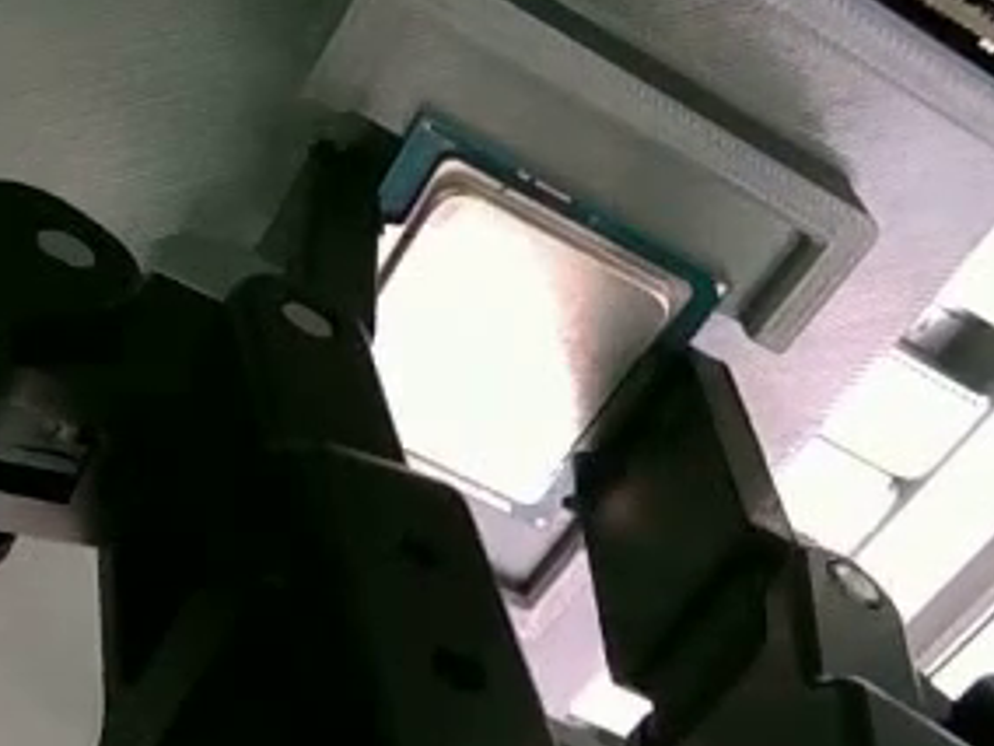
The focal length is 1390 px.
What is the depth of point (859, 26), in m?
0.12
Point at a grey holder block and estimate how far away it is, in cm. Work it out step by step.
Pixel: (428, 36)
Edge pixels: (350, 6), (846, 274)
Size in pixels = √((846 − 350)² + (274 − 6)²) = 564 px
Actual size ≈ 5.8 cm
Distance = focal length × actual size ÷ size in pixels = 1390 × 5.8 ÷ 564 = 14.3 cm
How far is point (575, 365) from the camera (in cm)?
15.3
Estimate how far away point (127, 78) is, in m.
0.15
